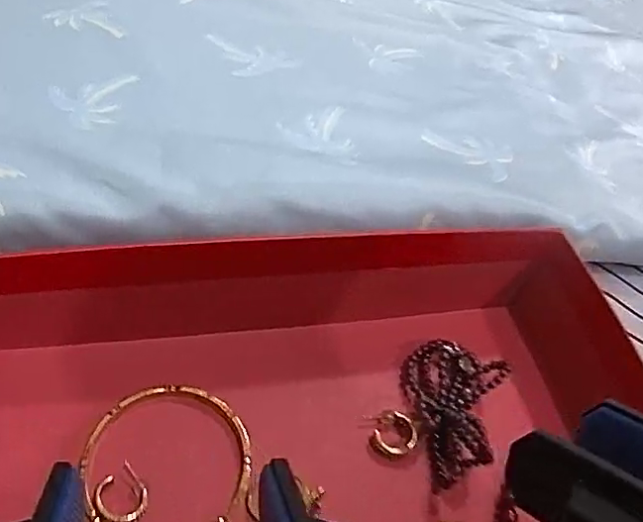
Depth to the point at [39, 6], please.
Answer:
Relative to the camera, the point at [39, 6] sits at a depth of 31.2 cm.
Depth to the point at [67, 18], please.
Answer:
Relative to the camera, the point at [67, 18] sits at a depth of 30.6 cm.
Depth to the point at [506, 221], please.
Answer:
Relative to the camera, the point at [506, 221] sits at a depth of 26.5 cm.
Depth to the point at [256, 298], please.
Answer:
Relative to the camera, the point at [256, 298] sits at a depth of 21.6 cm.
Depth to the point at [257, 70], please.
Answer:
Relative to the camera, the point at [257, 70] sits at a depth of 30.0 cm.
Depth to the point at [483, 68], please.
Answer:
Relative to the camera, the point at [483, 68] sits at a depth of 36.6 cm.
